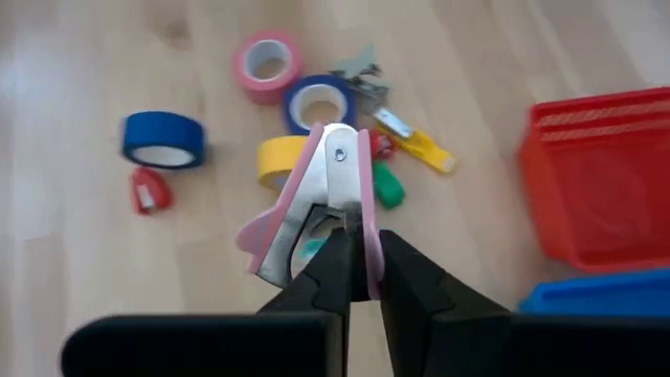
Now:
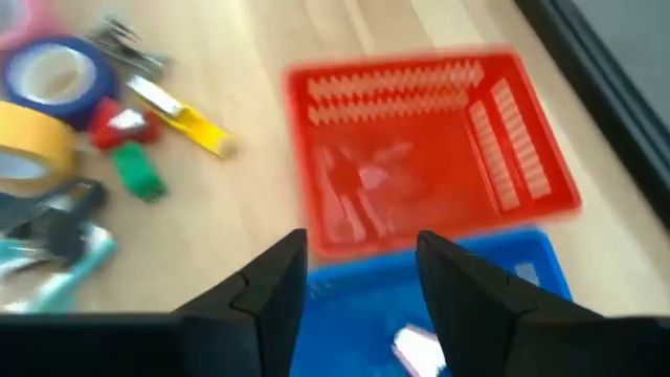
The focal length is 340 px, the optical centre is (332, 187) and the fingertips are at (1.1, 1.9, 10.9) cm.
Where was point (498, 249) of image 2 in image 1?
out of view
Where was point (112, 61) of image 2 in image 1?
[351, 92]
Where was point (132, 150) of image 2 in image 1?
[383, 168]
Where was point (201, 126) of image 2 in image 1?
[428, 146]
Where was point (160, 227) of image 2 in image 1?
[402, 230]
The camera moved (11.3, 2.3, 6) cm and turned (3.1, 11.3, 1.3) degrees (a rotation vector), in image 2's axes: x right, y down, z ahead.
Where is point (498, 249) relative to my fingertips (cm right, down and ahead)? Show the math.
In image 1: out of view, so can't triangulate
Depth by eye ~ 18.9 cm
Right of the camera = (x - centre x) * depth / focal length = (498 - 332) * 18.9 / 340 = 9.2 cm
Down from the camera = (y - centre y) * depth / focal length = (249 - 187) * 18.9 / 340 = 3.4 cm
From the fingertips = (right, down, depth) - fingertips = (9.2, 3.4, 18.9) - (1.1, 1.9, 10.9) = (8.1, 1.5, 8.0) cm
Would the fingertips close on that exact spot? no
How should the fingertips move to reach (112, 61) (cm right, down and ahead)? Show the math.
In image 1: (351, 92)
Lens distortion: small
With the camera's turn undone = (351, 92) rotated by (-3.1, -11.3, -1.3) degrees = (282, 111)
Disparity in x = 282 - 112 = 170 px
Pixels from centre = 282 - 332 = -50 px
Depth = (focal length * move right - pixels from centre * move ahead) / disparity = (340 * 11.3 - (-50) * 6) / 170 = (3842 - (-300)) / 170 = 4142 / 170 = 24.4 cm
Right of the camera ~ -16.0 cm
Down from the camera ~ -9.2 cm
From the fingertips = (right, down, depth) - fingertips = (-16.0, -9.2, 24.4) - (1.1, 1.9, 10.9) = (-17.1, -11.1, 13.5) cm
Would the fingertips close on that exact spot? no
